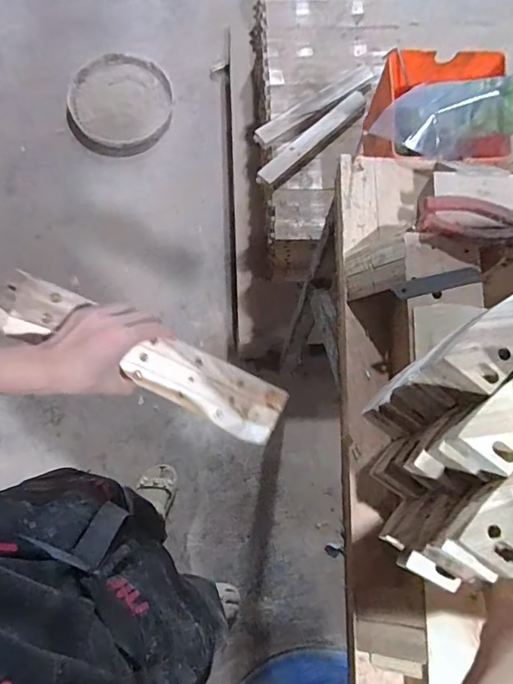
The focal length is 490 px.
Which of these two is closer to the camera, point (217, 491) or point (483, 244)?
point (483, 244)

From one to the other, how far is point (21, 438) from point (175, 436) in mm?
416

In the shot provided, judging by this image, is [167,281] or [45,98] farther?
[45,98]

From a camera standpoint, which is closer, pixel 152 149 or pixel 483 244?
pixel 483 244

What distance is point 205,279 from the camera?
1.456 meters

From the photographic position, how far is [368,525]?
1.586 feet

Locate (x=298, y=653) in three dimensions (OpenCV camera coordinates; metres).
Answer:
(0.106, 0.785, 1.131)

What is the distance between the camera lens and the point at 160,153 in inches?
63.55

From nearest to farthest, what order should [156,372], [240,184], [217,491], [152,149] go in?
[156,372], [217,491], [240,184], [152,149]

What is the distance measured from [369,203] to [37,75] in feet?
4.933

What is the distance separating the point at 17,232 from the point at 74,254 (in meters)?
0.173

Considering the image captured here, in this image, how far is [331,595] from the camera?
3.924 ft

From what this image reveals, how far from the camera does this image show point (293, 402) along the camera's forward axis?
1401 millimetres

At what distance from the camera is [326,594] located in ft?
3.932

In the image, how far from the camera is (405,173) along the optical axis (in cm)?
62.5

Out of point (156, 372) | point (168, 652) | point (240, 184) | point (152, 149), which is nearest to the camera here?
point (168, 652)

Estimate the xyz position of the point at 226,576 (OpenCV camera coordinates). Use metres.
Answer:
(-0.079, 0.622, 1.207)

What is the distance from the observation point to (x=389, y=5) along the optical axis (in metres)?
1.370

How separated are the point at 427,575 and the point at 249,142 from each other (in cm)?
132.1

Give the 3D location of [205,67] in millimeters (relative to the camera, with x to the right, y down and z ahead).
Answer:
(-167, -856, 1694)

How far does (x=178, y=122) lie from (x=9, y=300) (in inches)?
52.97

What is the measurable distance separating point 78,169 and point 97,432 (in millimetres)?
817

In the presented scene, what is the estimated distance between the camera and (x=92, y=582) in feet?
1.170
